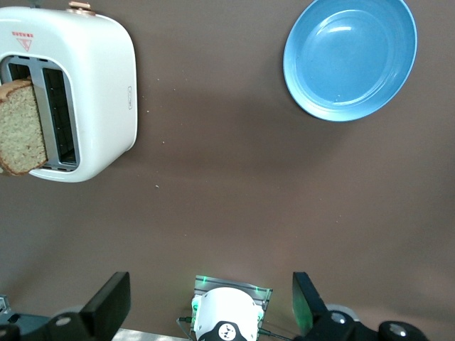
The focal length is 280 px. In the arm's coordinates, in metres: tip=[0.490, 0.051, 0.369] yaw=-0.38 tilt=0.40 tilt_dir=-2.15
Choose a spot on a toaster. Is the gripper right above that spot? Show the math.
Toaster: at (99, 86)
Where the gripper would land: (241, 110)
Offset right in the image ≈ -0.181 m
Offset up in the image ≈ 0.068 m
Image right, in the arm's axes = (cos(yaw), sin(yaw)) = (cos(-0.38), sin(-0.38)) = (0.929, -0.371)
Image up, in the arm's axes = (-sin(yaw), cos(yaw)) = (0.371, 0.929)
Move = offset right × image right + offset up × image up = -0.181 × (0.929, -0.371) + 0.068 × (0.371, 0.929) = (-0.143, 0.130) m
New position = tip + move = (0.490, 0.051) + (-0.143, 0.130) = (0.347, 0.181) m
Distance to move = √((-0.143)² + 0.130²) = 0.193 m
Lined up (within 0.02 m)? 0.193 ≥ 0.02, so no
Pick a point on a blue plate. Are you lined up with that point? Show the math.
Blue plate: at (352, 57)
Where the gripper would land: (241, 110)
Offset right in the image ≈ 0.179 m
Offset up in the image ≈ 0.089 m
Image right, in the arm's axes = (cos(yaw), sin(yaw)) = (cos(-0.38), sin(-0.38)) = (0.929, -0.371)
Image up, in the arm's axes = (-sin(yaw), cos(yaw)) = (0.371, 0.929)
Move = offset right × image right + offset up × image up = 0.179 × (0.929, -0.371) + 0.089 × (0.371, 0.929) = (0.199, 0.016) m
New position = tip + move = (0.490, 0.051) + (0.199, 0.016) = (0.689, 0.067) m
Distance to move = √(0.199² + 0.016²) = 0.200 m
Lined up (within 0.02 m)? 0.200 ≥ 0.02, so no
